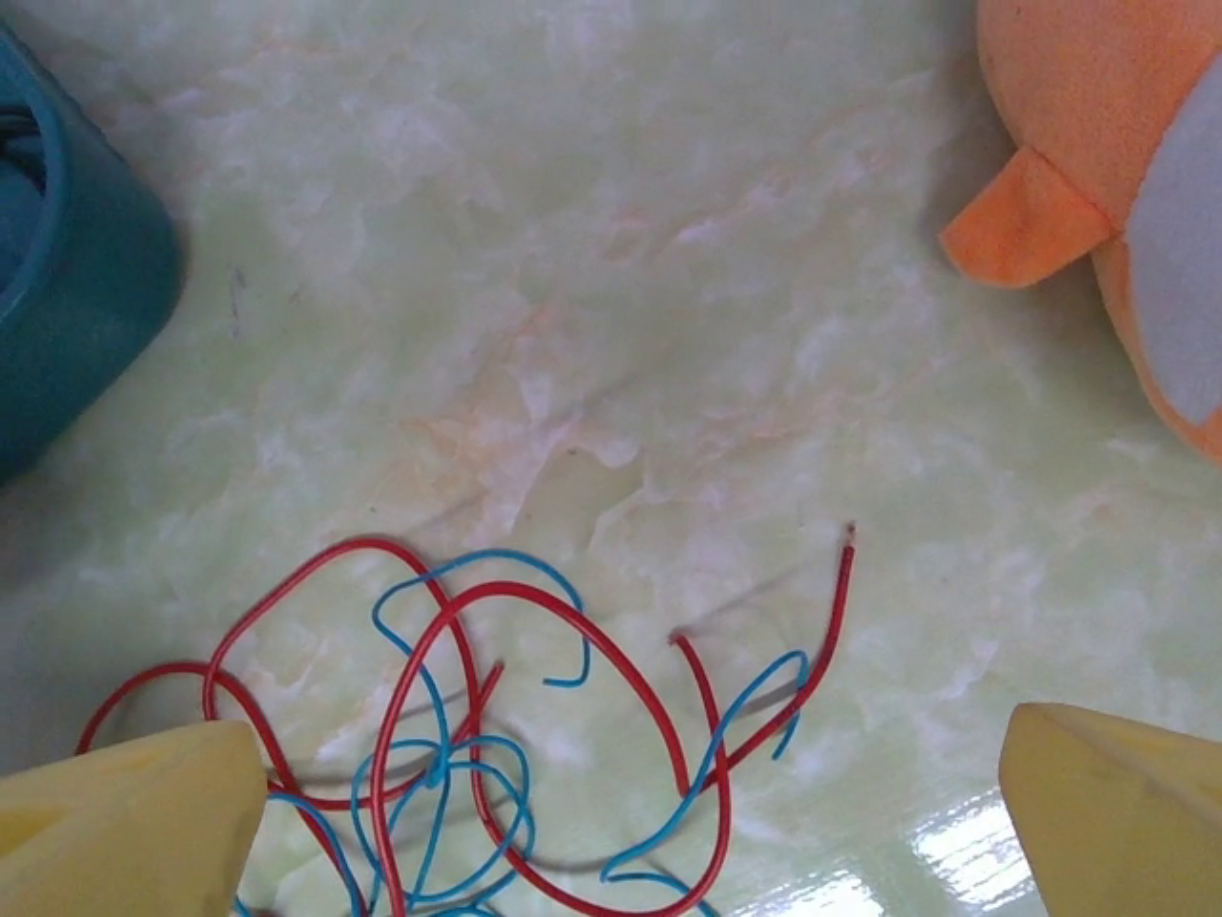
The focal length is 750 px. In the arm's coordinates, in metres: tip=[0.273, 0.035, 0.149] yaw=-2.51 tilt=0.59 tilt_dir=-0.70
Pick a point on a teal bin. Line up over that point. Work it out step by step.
Teal bin: pixel (90, 258)
Going straight down, the gripper lands at: (700, 640)
Offset right in the picture ~ -0.171 m
Offset up in the picture ~ 0.117 m
Picture right, in the arm's axes = (cos(yaw), sin(yaw)) = (cos(-2.51), sin(-2.51)) = (-0.807, -0.590)
Picture up, in the arm's axes = (-sin(yaw), cos(yaw)) = (0.590, -0.807)
Move = offset right * picture right + offset up * picture up = -0.171 * (-0.807, -0.590) + 0.117 * (0.590, -0.807) = (0.207, 0.006) m
Target = tip + move = (0.273, 0.035) + (0.207, 0.006) = (0.480, 0.041) m
Length of the move = sqrt(0.207**2 + 0.006**2) = 0.207 m
Lined up to begin with (within 0.02 m)? 0.207 >= 0.02, so no
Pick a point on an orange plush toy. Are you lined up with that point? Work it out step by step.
Orange plush toy: pixel (1104, 86)
Going straight down, the gripper lands at: (700, 640)
Offset right in the picture ~ 0.105 m
Offset up in the picture ~ 0.133 m
Picture right, in the arm's axes = (cos(yaw), sin(yaw)) = (cos(-2.51), sin(-2.51)) = (-0.807, -0.590)
Picture up, in the arm's axes = (-sin(yaw), cos(yaw)) = (0.590, -0.807)
Move = offset right * picture right + offset up * picture up = 0.105 * (-0.807, -0.590) + 0.133 * (0.590, -0.807) = (-0.006, -0.169) m
Target = tip + move = (0.273, 0.035) + (-0.006, -0.169) = (0.267, -0.134) m
Length of the move = sqrt((-0.006)**2 + (-0.169)**2) = 0.169 m
Lined up (within 0.02 m)? 0.169 >= 0.02, so no
